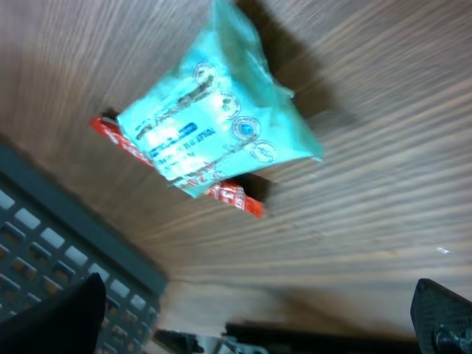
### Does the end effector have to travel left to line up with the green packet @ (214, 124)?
Yep

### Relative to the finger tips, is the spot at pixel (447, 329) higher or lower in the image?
The spot at pixel (447, 329) is lower in the image.

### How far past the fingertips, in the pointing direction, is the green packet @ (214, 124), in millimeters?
About 87 millimeters along the axis.

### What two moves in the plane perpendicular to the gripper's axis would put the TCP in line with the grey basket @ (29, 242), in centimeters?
To line the gripper up with the grey basket @ (29, 242) in its own frame, it should move 27.3 centimeters to the left and 15.5 centimeters down.

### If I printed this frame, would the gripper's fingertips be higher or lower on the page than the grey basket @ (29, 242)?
The gripper's fingertips are lower in the frame.

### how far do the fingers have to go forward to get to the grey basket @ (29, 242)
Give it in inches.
9.2 inches or so.

